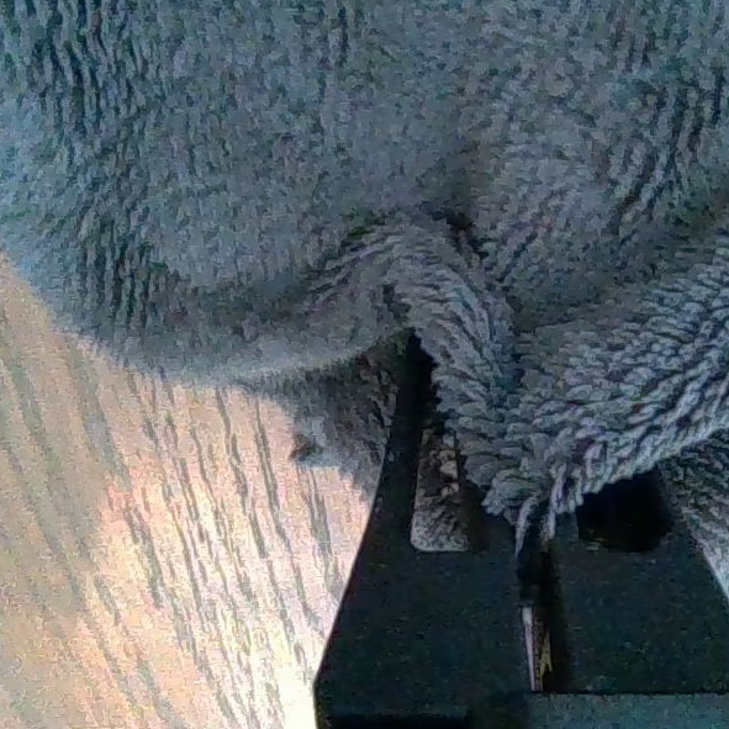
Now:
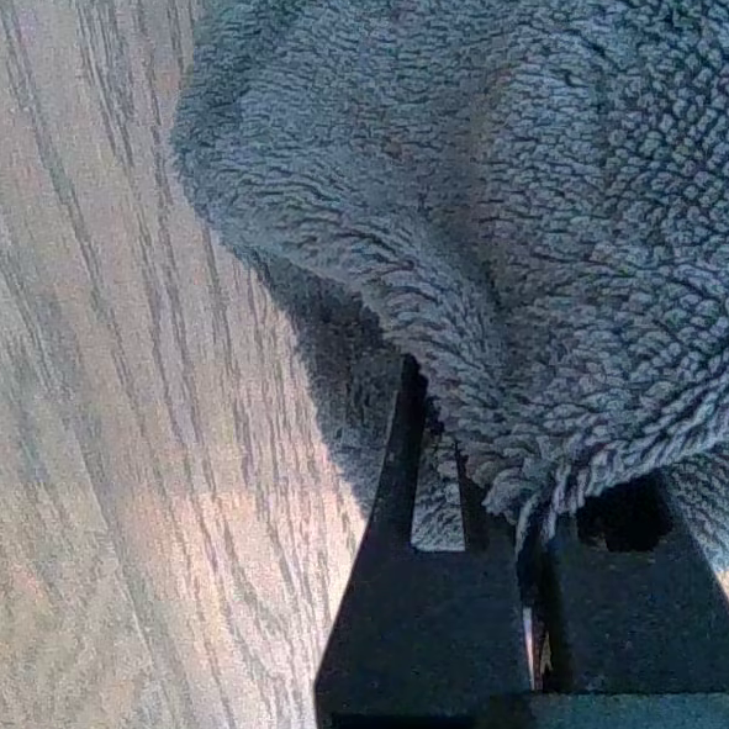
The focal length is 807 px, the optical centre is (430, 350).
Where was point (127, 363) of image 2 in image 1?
out of view
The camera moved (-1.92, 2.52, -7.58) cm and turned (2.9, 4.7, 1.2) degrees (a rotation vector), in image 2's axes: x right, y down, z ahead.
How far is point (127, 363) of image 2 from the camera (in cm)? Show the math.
Match in image 1: out of view, so can't triangulate
Estimated depth ≈ 20.2 cm
